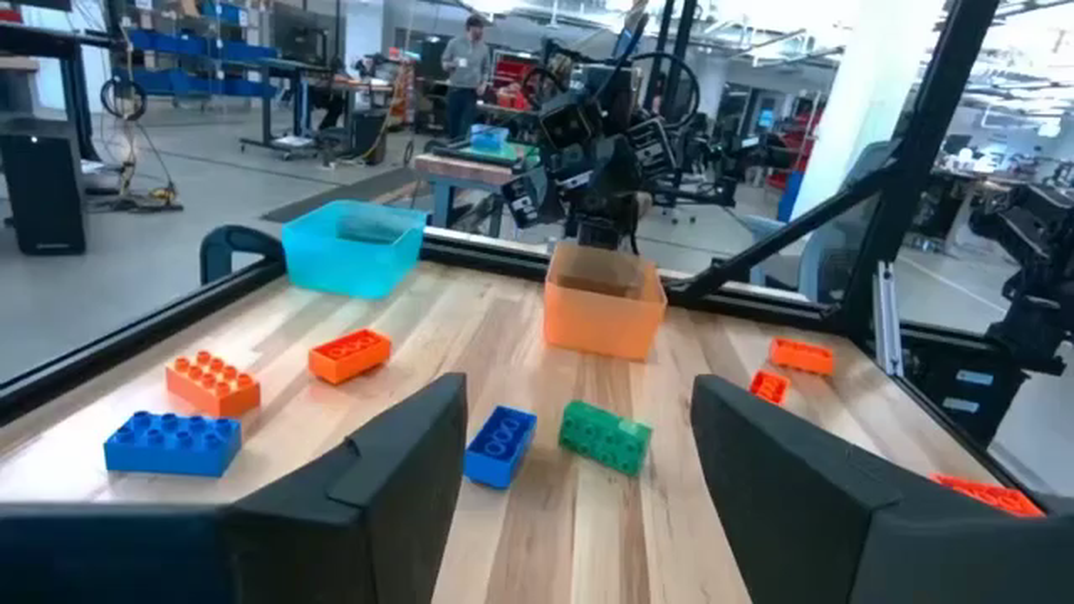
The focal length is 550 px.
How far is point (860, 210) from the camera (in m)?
0.757
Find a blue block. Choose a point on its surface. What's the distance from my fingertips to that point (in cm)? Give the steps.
Where the fingertips would meet: at (590, 402), depth ≈ 11.0 cm
Blue block: at (170, 443), depth ≈ 32.0 cm
Forward = object depth - fingertip depth = 32.0 - 11.0 = 21.0 cm
Right of the fingertips ≈ -23.0 cm
Down from the fingertips ≈ 6.2 cm
Straight-line distance = √(forward² + right² + down²) = √(21.0² + (-23.0)² + 6.2²) = 31.8 cm
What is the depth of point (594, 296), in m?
0.545
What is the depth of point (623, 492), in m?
0.369
